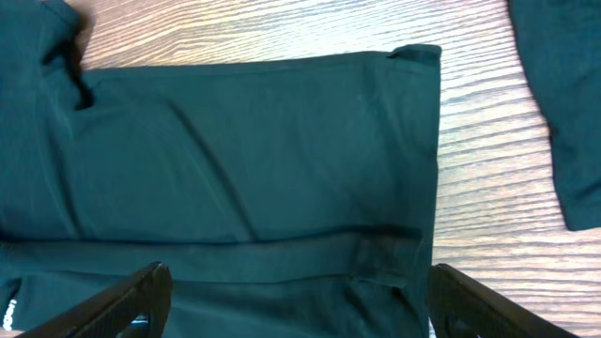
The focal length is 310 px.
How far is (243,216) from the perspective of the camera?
0.282 metres

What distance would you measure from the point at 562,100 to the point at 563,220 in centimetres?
8.7

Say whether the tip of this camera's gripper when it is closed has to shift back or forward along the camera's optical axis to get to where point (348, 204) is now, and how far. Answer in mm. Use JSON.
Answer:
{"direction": "forward", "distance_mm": 164}

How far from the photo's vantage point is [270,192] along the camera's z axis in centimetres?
27.5

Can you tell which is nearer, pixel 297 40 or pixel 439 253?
pixel 439 253

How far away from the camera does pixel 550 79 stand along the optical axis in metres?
0.219

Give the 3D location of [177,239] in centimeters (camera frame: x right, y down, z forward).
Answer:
(-11.9, 7.1, 29.9)

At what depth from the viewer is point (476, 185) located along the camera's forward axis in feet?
0.774

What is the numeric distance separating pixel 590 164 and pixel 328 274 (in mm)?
211

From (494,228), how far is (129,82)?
35.6cm

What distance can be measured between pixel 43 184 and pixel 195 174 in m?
0.191

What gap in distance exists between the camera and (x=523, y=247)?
0.230 meters

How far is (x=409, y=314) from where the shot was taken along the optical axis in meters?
0.247

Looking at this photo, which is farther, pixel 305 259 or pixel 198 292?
pixel 198 292

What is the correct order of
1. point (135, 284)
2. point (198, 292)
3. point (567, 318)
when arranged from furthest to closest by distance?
point (198, 292)
point (567, 318)
point (135, 284)

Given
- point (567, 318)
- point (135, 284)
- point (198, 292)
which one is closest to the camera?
point (135, 284)

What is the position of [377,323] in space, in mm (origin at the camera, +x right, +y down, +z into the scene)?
(66, 130, 253)

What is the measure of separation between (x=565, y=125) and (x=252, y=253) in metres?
0.267

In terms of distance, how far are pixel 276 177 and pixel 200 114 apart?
0.315 ft

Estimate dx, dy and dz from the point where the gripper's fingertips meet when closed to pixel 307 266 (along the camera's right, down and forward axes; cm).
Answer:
(0.9, 5.2, 17.4)

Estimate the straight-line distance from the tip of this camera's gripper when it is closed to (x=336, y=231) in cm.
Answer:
17.2

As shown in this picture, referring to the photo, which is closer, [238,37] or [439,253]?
[439,253]

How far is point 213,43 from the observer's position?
28.3cm

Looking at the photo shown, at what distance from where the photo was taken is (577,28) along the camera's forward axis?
0.213 meters

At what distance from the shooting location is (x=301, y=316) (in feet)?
0.888

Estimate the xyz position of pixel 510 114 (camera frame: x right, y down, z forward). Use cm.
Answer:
(16.1, -4.1, 22.9)

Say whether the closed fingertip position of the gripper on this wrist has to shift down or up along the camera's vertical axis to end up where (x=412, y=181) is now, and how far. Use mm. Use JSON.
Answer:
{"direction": "up", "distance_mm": 24}
